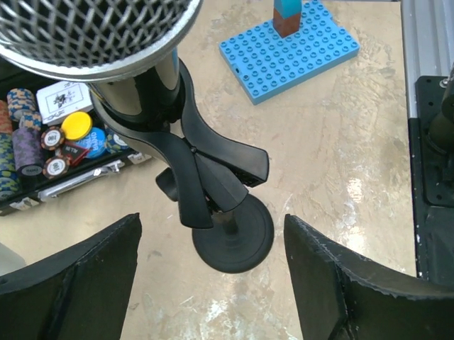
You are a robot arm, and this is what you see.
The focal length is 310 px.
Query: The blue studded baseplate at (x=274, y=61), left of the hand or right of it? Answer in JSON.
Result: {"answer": "right"}
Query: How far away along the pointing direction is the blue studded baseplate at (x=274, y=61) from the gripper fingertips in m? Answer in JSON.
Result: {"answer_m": 0.373}
